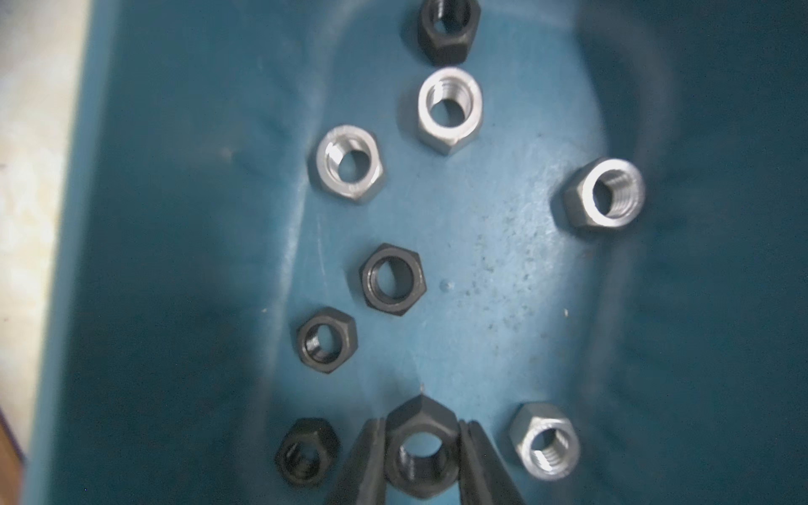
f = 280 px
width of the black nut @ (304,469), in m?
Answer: 0.021 metres
